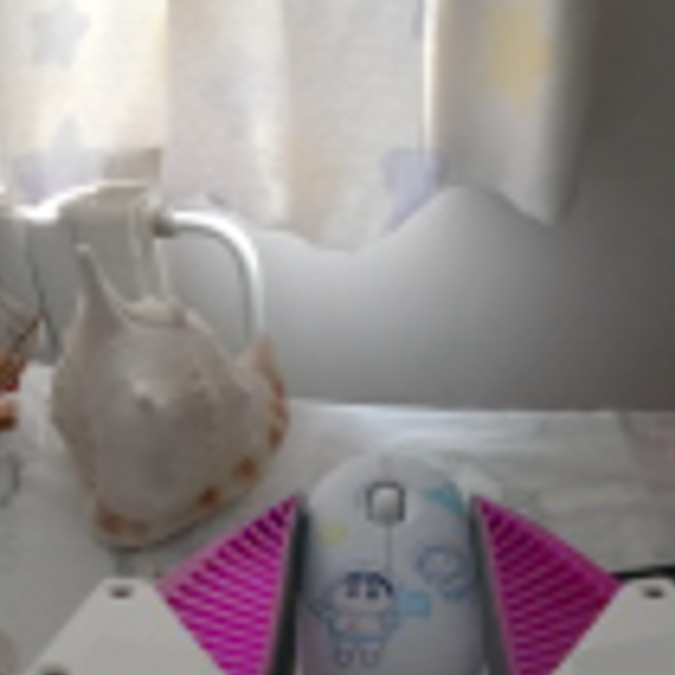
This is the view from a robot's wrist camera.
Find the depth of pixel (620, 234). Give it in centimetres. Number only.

63.0

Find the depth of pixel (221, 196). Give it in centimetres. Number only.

58.5

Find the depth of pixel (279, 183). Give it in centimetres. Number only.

55.7

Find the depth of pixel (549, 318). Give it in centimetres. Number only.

71.7

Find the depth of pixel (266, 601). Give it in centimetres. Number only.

10.4

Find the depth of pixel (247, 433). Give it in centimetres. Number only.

44.1

